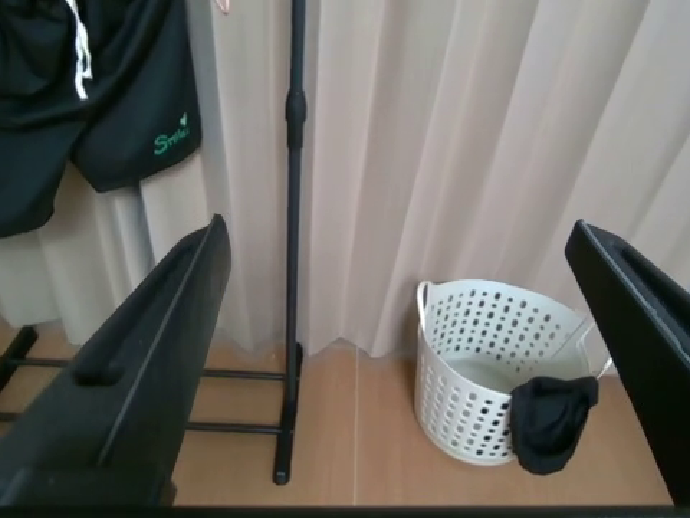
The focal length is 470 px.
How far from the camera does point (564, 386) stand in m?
0.95

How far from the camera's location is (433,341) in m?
1.28

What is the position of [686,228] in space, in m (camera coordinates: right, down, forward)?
(0.815, -0.074, 1.069)

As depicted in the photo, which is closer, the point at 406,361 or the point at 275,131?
the point at 275,131

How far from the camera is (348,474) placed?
112.2 centimetres

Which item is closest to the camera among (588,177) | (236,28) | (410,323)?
(236,28)

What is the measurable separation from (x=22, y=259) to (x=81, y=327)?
227 mm

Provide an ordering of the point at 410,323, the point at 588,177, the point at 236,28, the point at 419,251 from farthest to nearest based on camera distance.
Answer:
1. the point at 410,323
2. the point at 419,251
3. the point at 588,177
4. the point at 236,28

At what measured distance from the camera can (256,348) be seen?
4.488 feet

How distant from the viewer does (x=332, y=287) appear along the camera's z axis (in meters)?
1.28

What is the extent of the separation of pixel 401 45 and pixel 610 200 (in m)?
0.58

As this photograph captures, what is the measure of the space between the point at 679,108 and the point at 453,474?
0.95 meters

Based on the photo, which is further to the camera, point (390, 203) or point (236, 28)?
point (390, 203)

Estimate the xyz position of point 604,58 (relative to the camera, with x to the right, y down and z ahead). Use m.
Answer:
(0.474, -0.366, 0.823)

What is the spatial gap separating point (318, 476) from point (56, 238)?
84.3 cm

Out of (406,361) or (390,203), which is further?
(406,361)

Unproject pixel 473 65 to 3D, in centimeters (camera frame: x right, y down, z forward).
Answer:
(24.5, -36.7, 87.2)

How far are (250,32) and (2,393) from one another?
42.90 inches

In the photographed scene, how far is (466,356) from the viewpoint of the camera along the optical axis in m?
1.38

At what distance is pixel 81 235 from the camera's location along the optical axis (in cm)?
116.8

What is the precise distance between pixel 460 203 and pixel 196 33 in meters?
0.65

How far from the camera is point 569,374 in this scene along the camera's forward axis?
1.12 meters

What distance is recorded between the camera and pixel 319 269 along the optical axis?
1177 mm
